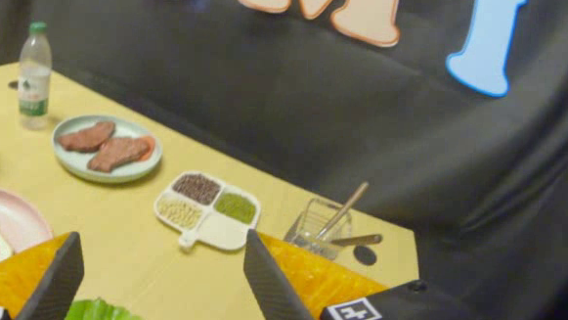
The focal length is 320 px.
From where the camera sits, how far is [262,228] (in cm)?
54.2

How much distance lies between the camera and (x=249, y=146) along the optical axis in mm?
779

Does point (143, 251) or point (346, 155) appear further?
point (346, 155)

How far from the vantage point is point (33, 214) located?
329mm

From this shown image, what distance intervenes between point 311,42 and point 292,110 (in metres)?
0.174

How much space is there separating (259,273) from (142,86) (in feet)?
2.604

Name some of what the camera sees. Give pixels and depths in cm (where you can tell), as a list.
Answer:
- pink plate (7, 214): 31.2 cm
- water bottle (35, 74)

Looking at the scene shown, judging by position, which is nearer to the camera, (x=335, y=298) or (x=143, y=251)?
(x=335, y=298)

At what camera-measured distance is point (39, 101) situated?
0.450 m

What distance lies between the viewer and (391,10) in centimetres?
56.0

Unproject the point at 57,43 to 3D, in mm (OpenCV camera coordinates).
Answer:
(-702, -419, 762)

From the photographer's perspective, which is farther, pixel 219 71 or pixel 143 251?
pixel 219 71

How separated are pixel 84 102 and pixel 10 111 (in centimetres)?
19.4

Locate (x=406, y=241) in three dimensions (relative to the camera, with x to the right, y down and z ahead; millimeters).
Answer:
(288, 211, 667)

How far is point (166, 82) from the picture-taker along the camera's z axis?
2.472 ft

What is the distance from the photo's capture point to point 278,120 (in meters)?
0.732

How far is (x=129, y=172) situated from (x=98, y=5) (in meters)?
0.593

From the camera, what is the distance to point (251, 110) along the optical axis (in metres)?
0.735
